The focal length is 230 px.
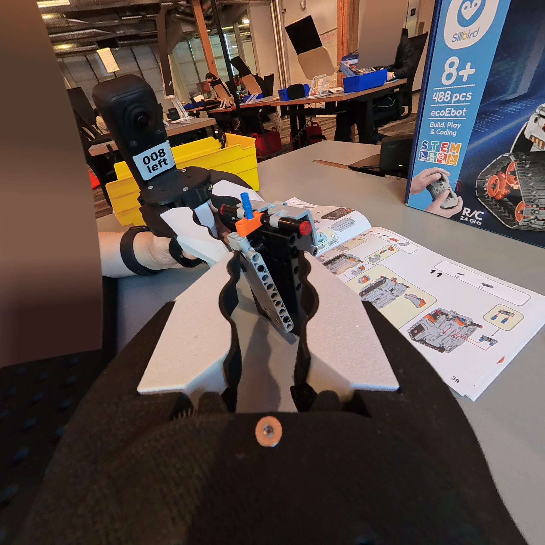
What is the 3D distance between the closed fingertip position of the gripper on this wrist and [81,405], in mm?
116

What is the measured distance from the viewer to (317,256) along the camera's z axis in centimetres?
28.5

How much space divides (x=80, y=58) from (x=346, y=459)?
7975mm

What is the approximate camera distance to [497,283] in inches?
8.26

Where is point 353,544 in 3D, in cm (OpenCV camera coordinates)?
(1.3, 4.4, 3.7)

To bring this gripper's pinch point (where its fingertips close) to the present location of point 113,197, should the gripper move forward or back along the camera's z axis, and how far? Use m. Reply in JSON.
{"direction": "forward", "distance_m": 0.238}

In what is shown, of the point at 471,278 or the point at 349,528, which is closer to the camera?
the point at 349,528

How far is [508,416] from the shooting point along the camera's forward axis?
0.448 ft

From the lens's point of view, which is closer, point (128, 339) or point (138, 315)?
point (128, 339)

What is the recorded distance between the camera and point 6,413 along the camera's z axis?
176mm

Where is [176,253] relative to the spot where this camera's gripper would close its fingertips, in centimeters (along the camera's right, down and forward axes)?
(-9.7, -0.6, 8.4)

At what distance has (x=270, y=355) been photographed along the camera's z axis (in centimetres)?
19.7

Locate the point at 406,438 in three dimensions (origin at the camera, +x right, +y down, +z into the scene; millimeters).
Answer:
(31, 38, 52)

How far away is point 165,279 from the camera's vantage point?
31.5cm

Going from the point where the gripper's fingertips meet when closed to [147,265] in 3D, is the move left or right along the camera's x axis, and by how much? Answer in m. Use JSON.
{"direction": "left", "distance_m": 0.165}

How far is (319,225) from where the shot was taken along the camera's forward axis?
31.1cm

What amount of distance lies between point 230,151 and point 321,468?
48.5 centimetres

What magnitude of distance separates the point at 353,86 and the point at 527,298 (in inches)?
91.66

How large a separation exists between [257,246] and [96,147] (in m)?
1.63

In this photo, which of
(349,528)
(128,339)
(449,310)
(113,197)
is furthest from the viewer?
(113,197)

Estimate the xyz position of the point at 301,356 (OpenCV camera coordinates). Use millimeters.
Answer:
(10, 28, 77)

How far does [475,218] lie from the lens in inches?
10.74

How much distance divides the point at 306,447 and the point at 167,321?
0.201ft

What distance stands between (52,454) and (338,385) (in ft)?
0.66

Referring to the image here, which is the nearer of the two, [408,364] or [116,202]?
[408,364]

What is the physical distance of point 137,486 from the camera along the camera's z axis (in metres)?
0.04

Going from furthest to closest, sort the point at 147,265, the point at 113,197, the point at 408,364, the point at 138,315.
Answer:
the point at 113,197, the point at 147,265, the point at 138,315, the point at 408,364
